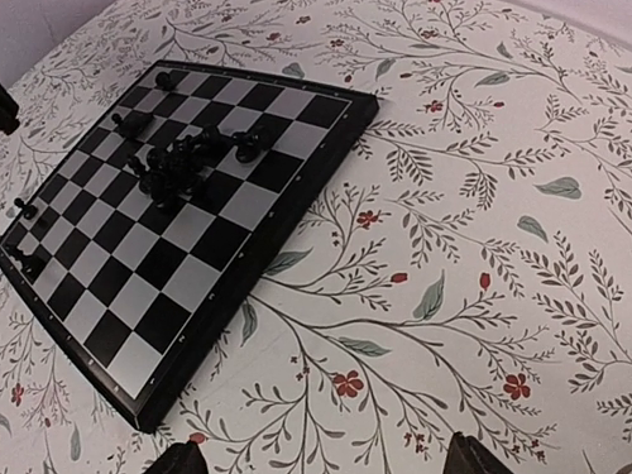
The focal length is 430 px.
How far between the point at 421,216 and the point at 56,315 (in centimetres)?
27.2

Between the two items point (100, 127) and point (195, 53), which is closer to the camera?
point (100, 127)

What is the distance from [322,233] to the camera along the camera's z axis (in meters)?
0.279

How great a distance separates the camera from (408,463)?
192 mm

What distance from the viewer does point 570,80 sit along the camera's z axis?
11.70 inches

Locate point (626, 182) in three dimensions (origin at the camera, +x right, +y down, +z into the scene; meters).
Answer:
(0.209, -0.037, 0.238)

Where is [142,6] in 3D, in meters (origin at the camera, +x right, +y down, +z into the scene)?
(-0.295, -0.391, 0.622)

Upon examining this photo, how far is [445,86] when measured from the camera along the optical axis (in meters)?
0.325

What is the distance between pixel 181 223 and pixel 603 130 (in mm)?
316

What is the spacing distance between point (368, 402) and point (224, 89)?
291 mm

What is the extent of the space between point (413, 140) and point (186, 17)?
416mm

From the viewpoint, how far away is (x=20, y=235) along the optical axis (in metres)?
0.347

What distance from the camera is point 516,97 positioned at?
0.987 ft

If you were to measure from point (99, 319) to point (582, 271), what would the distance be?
31.1 centimetres

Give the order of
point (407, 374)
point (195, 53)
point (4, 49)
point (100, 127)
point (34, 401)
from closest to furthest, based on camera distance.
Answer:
1. point (407, 374)
2. point (34, 401)
3. point (100, 127)
4. point (195, 53)
5. point (4, 49)

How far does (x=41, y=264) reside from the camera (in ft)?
1.033

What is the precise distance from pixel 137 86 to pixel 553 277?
1.417 feet

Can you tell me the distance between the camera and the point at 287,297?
261 millimetres

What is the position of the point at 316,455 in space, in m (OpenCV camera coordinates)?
(0.000, 0.114, 0.206)

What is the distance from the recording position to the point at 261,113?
1.099 ft

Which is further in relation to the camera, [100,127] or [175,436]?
[100,127]

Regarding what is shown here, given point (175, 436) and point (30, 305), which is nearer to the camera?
point (175, 436)

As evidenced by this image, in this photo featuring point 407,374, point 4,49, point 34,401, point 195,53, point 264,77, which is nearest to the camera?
point 407,374
